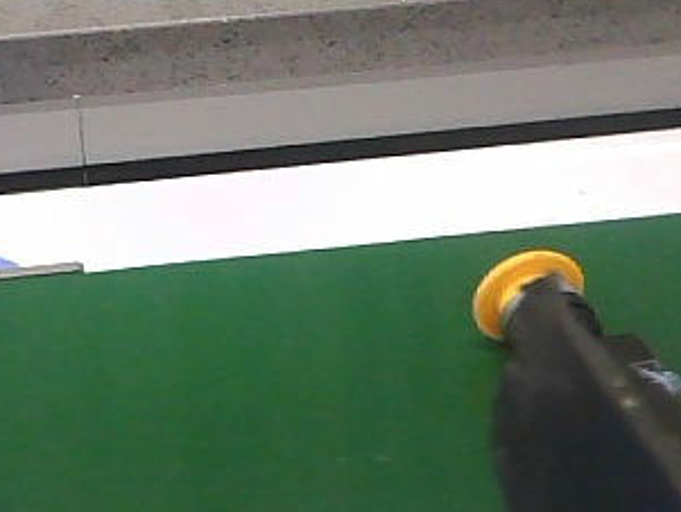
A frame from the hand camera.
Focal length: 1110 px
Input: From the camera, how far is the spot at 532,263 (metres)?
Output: 0.425
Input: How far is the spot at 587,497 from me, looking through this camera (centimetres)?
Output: 10.7
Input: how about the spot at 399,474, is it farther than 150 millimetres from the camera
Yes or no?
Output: Yes
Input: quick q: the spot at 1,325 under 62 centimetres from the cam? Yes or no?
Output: Yes
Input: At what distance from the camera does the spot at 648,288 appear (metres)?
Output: 0.438
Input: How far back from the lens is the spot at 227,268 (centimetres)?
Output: 44.1
